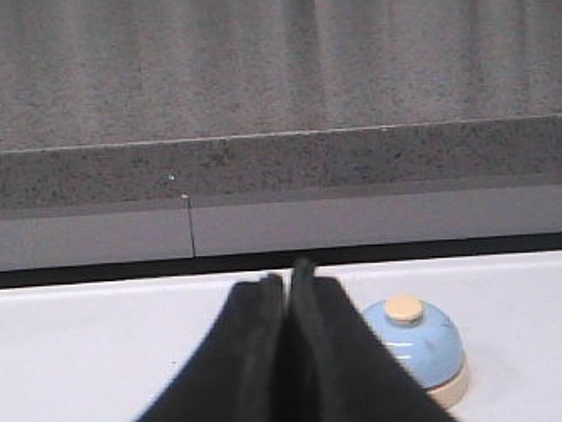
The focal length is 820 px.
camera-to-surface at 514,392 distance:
42.5 cm
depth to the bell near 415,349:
41.0 cm
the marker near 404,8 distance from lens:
Not in the image
